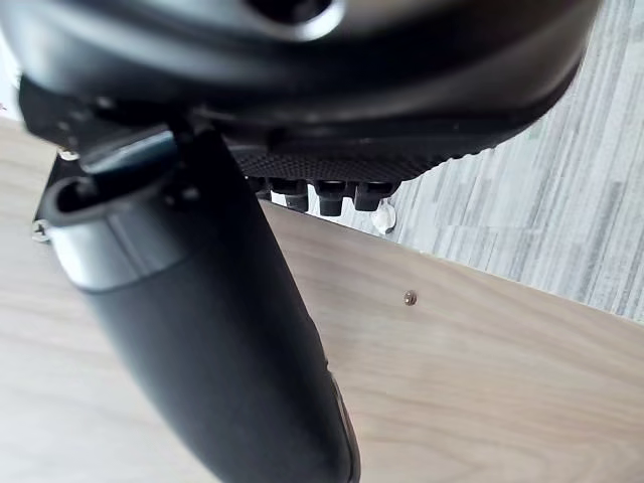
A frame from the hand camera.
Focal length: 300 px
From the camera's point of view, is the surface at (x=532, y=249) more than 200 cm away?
No
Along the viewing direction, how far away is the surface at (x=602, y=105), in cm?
71.2 cm
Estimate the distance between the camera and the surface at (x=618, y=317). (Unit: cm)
20.5 cm
